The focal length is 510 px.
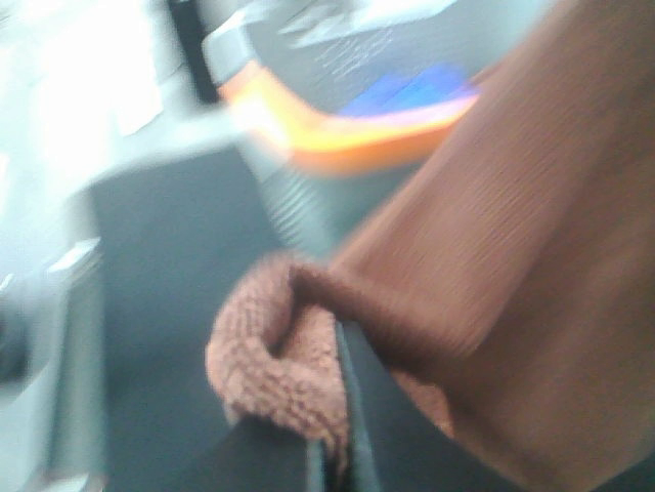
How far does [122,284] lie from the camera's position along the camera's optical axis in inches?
15.93

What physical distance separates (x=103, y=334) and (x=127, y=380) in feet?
0.145

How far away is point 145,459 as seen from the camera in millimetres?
321

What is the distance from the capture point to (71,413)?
0.344 metres

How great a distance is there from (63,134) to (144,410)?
1.050ft

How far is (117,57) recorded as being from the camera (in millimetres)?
607

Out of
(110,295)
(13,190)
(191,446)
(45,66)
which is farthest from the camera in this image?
(45,66)

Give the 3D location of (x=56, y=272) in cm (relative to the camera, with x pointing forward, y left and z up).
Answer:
(41.7, 21.9, -3.5)

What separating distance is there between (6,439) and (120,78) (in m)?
0.392

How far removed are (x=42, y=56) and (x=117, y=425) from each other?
0.481m

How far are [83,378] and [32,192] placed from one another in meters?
0.208

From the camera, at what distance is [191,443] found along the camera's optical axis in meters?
0.325

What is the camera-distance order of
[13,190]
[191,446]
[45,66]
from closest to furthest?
[191,446] < [13,190] < [45,66]

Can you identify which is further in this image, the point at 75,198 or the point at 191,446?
the point at 75,198

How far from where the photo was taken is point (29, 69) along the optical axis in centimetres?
60.3

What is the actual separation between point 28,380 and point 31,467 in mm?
62

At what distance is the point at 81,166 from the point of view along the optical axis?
19.44 inches

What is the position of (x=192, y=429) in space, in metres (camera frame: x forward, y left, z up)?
(0.330, 0.086, -0.129)

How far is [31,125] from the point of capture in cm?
53.7

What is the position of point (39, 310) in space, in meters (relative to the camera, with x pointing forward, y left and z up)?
(0.396, 0.221, -0.063)

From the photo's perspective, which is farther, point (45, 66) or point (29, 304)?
point (45, 66)

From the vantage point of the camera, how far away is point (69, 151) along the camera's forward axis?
51.0 cm

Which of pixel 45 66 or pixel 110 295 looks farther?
pixel 45 66
